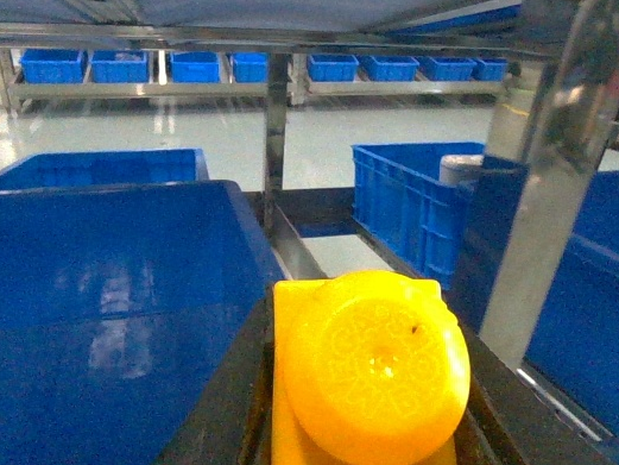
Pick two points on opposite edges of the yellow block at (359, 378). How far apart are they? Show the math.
Real size: about 2.8 cm
Opposite edges: (275, 378), (468, 378)
Apparent size = 468 - 275 = 193 px
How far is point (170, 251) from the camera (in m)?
0.587
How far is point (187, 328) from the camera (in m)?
0.576
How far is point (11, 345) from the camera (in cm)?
54.0
